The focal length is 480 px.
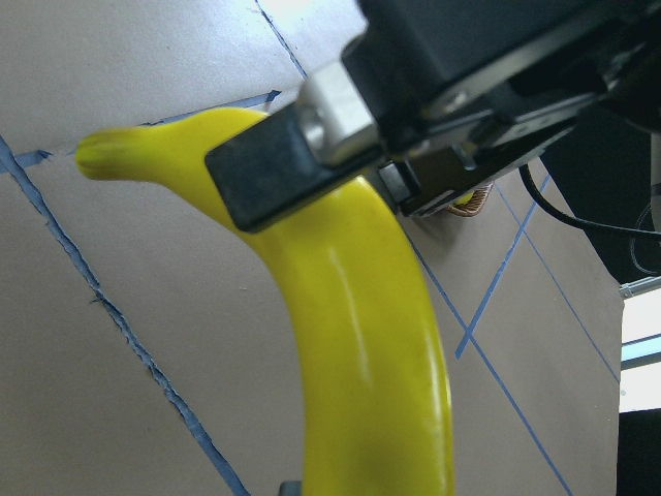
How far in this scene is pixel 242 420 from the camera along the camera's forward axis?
37.3cm

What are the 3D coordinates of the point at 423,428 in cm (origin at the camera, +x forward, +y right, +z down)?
(12.6, 2.4, 4.7)

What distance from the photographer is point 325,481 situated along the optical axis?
129mm

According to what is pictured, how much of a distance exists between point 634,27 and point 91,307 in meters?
0.333

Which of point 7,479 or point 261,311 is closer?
point 7,479

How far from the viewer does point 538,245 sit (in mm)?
994

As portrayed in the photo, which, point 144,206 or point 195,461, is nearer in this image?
point 195,461

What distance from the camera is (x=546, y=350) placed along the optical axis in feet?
2.677

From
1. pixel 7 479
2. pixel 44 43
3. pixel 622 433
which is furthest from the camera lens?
pixel 622 433

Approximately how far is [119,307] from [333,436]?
26.1 cm

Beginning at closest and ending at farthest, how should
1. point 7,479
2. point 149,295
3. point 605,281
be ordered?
1. point 7,479
2. point 149,295
3. point 605,281

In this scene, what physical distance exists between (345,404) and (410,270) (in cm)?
4.2

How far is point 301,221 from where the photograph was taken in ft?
0.459

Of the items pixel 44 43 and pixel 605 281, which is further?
pixel 605 281

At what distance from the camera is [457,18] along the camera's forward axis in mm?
86

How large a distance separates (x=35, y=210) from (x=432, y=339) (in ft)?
1.004

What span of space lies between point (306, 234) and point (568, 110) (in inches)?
3.00

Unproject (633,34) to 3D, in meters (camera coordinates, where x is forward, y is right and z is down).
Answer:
(0.111, 0.071, -0.050)

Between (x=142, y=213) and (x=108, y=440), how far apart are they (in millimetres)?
171

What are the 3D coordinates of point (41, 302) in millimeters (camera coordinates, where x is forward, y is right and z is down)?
(309, -186, 33)

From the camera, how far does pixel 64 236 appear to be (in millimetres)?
335

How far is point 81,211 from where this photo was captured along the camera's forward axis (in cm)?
35.0

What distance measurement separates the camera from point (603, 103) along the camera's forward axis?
151 millimetres
